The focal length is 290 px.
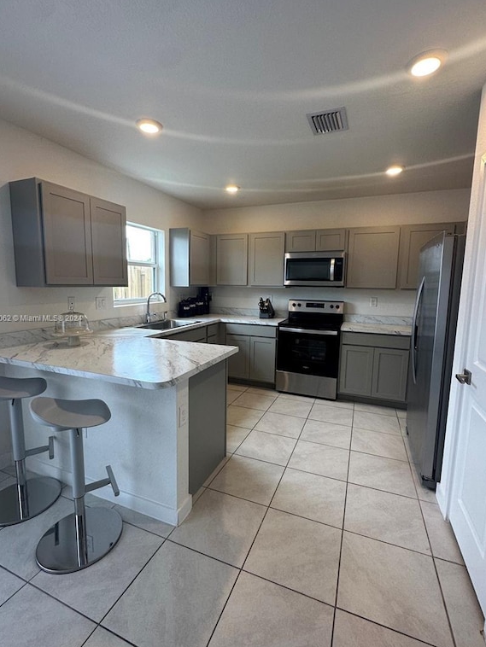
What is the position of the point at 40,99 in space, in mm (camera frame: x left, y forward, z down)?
(1303, 1838, -1447)

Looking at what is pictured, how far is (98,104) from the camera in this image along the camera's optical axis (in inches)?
74.0

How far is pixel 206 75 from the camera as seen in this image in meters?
1.60

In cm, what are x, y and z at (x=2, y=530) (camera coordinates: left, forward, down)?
(137, 167, 118)

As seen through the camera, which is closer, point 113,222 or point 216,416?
point 216,416

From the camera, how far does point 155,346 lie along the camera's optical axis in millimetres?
2142

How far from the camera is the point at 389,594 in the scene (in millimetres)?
1342

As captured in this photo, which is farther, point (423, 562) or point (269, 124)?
point (269, 124)

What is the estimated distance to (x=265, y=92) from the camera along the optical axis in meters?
1.73

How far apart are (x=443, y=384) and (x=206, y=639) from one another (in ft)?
6.07

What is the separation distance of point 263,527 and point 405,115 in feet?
9.18

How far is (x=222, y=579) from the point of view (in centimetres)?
140

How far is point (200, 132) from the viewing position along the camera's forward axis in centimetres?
222

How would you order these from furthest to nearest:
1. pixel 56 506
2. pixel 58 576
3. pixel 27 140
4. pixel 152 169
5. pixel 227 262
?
pixel 227 262 > pixel 152 169 > pixel 27 140 > pixel 56 506 > pixel 58 576

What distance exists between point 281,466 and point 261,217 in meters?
3.40

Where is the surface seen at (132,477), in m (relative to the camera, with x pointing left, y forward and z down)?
(0.68, 1.81, 0.96)

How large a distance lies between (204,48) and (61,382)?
215 centimetres

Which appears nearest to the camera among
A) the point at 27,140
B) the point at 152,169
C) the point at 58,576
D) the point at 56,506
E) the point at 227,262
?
the point at 58,576

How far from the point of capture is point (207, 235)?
13.9 feet

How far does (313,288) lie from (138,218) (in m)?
2.47

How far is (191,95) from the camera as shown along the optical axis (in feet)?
5.79

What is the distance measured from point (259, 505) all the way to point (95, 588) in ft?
3.08
